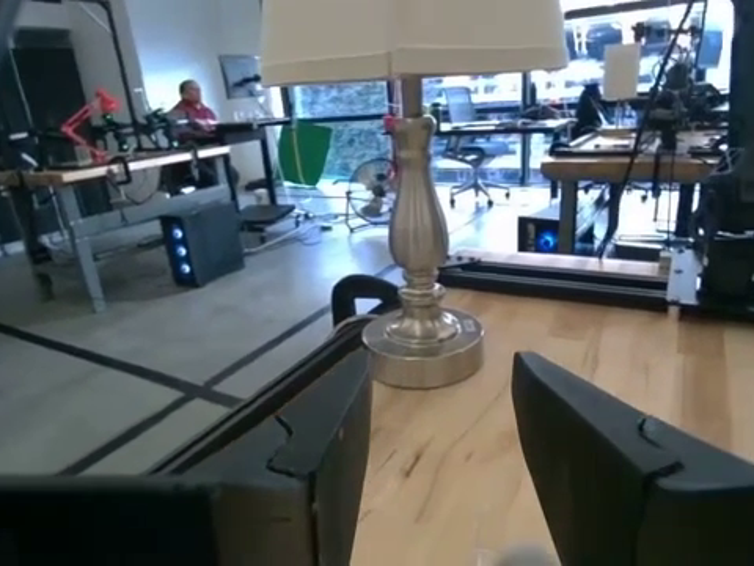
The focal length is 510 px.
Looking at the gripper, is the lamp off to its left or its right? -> Left
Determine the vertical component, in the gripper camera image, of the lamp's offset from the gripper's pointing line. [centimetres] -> 9.5 cm up
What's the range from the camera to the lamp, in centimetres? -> About 33.5 cm
